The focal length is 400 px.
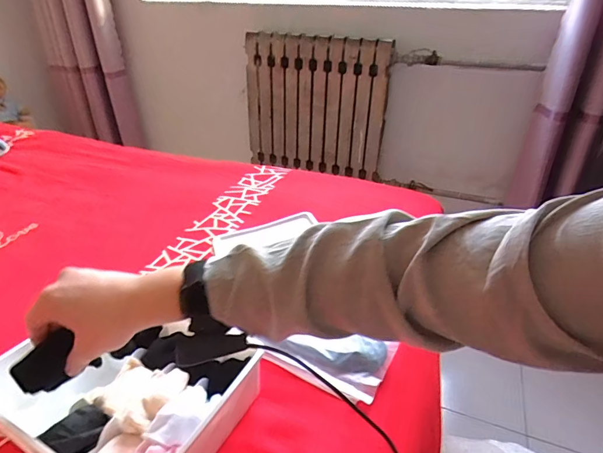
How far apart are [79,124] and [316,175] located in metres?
1.489

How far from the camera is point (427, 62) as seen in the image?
157.7cm

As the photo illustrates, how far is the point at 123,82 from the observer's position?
187.8 centimetres

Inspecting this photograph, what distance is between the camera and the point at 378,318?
1.155 ft

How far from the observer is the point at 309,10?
1.605 meters

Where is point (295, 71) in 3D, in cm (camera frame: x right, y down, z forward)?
(-2.1, -58.3, 151.5)

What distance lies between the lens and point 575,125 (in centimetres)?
139.2

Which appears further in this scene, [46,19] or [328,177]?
[46,19]

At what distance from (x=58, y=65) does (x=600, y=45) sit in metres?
2.240

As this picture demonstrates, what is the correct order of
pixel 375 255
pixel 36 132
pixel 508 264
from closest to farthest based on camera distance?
pixel 508 264 < pixel 375 255 < pixel 36 132

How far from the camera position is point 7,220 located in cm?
92.6

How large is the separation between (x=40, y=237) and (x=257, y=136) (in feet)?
3.490

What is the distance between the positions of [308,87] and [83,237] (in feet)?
3.297

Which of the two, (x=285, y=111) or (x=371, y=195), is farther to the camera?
(x=285, y=111)

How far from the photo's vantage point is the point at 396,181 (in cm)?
182.0

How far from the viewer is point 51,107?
192.6cm

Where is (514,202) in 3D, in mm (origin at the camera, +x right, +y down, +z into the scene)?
(942, -107, 1784)

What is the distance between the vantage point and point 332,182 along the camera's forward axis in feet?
3.428

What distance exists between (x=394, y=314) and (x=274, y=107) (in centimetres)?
141.9

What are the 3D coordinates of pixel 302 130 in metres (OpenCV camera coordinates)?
(0.006, -0.396, 1.660)

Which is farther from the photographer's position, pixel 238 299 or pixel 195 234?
pixel 195 234

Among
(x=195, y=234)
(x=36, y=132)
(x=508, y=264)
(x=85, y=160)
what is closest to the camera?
(x=508, y=264)

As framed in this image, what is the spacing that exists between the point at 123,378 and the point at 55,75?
1.888 metres
